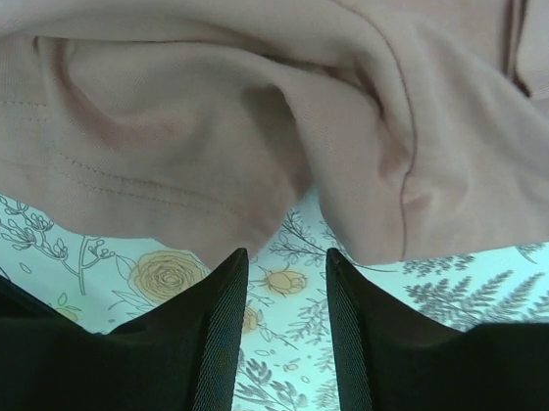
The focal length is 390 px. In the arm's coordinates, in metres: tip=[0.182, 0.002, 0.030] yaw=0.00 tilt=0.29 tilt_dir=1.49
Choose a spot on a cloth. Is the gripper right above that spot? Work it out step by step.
Cloth: pixel (168, 105)
Where the gripper would land: (285, 229)
Gap right in the image ~ -0.038 m
Gap up in the image ~ 0.057 m
Image right, in the arm's axes = (cos(yaw), sin(yaw)) = (cos(0.00), sin(0.00)) = (1.000, 0.000)
Image up, in the arm's axes = (-sin(yaw), cos(yaw)) = (0.000, 1.000)
Move = gap right * image right + gap up * image up = -0.038 * (1.000, 0.000) + 0.057 * (0.000, 1.000) = (-0.038, 0.057) m
New position = tip + move = (0.182, 0.002) + (-0.038, 0.057) = (0.144, 0.059) m
Distance to move = sqrt((-0.038)**2 + 0.057**2) = 0.069 m
Lined up (within 0.02 m)? 0.069 >= 0.02, so no
